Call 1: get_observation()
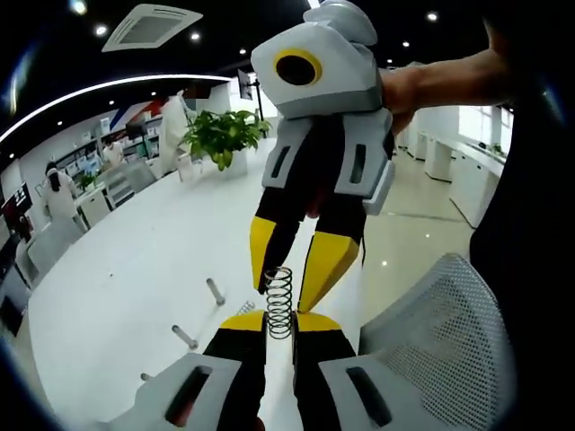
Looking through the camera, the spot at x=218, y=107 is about five hundred centimetres away.
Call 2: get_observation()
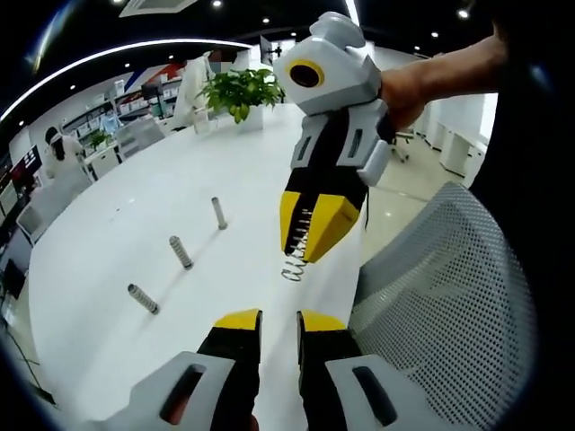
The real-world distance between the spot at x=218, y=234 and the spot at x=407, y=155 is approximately three hundred thirty-seven centimetres.
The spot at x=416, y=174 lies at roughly two hundred twenty centimetres from the camera.
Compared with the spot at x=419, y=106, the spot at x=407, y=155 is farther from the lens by two hundred forty-three centimetres.
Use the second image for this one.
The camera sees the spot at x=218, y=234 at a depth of thirty centimetres.
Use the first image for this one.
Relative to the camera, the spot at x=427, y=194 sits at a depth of two hundred twenty-three centimetres.
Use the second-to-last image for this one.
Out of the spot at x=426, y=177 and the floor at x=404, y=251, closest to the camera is the floor at x=404, y=251.
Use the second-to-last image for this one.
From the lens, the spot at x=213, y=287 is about twenty-seven centimetres away.
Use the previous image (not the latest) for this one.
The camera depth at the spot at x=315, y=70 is eight centimetres.
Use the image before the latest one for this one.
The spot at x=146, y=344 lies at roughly twenty-one centimetres from the camera.
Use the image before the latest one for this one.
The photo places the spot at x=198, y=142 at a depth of sixty-nine centimetres.
